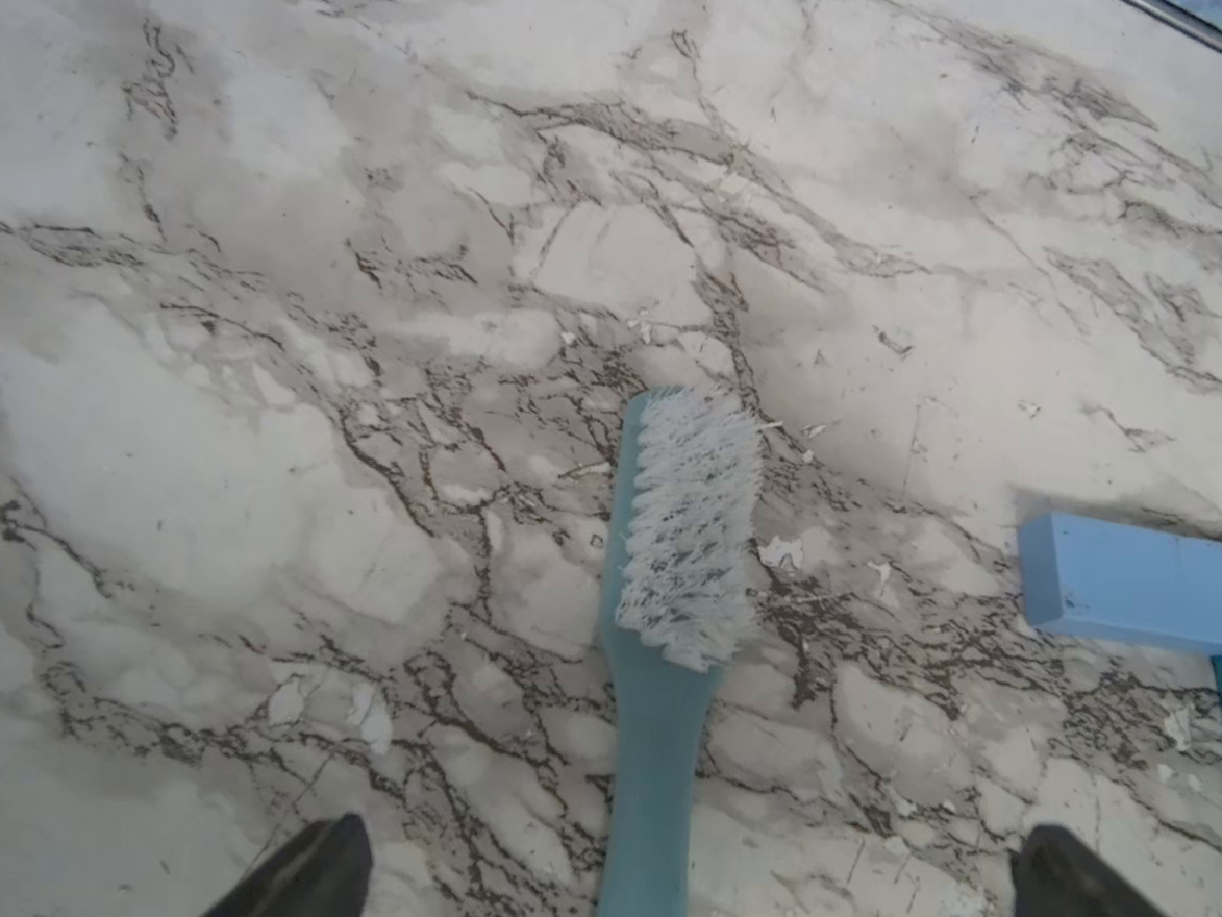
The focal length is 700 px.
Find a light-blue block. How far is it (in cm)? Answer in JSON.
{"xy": [1118, 583], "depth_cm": 19.4}
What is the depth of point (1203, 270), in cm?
27.2
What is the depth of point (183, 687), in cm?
15.1
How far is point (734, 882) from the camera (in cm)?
16.1
